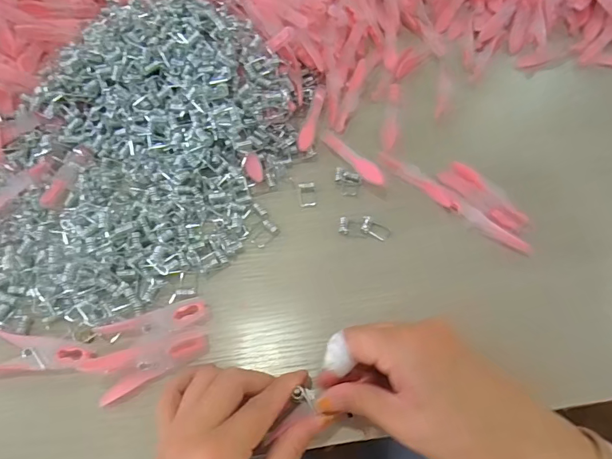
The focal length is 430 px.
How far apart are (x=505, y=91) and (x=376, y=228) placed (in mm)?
236

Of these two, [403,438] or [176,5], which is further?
[176,5]

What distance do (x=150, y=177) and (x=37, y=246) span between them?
0.338 feet

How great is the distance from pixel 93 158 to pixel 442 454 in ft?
1.176

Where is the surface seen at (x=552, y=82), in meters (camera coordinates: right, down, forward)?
(0.255, -0.152, 0.443)

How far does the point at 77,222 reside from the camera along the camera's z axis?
13.62 inches

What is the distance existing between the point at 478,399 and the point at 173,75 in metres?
0.350

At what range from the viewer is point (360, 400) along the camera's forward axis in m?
0.252

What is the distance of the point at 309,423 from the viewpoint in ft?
0.856

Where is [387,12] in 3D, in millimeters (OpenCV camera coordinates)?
(88, -234, 463)

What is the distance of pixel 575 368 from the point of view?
466 mm

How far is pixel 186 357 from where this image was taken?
11.79 inches

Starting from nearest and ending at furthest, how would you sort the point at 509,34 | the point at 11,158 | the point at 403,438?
the point at 403,438
the point at 11,158
the point at 509,34

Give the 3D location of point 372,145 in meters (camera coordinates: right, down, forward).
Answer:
(0.061, -0.078, 0.393)

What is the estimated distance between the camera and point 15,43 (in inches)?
16.56

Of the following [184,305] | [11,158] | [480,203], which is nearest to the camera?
[184,305]

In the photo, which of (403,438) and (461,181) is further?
(461,181)

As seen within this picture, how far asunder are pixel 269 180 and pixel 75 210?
0.164 meters

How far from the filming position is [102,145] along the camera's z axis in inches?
15.37

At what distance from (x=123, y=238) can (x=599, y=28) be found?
0.511m

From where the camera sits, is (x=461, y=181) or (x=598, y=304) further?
(x=598, y=304)

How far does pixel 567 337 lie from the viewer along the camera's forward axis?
18.73 inches

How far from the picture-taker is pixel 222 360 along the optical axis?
1.043ft
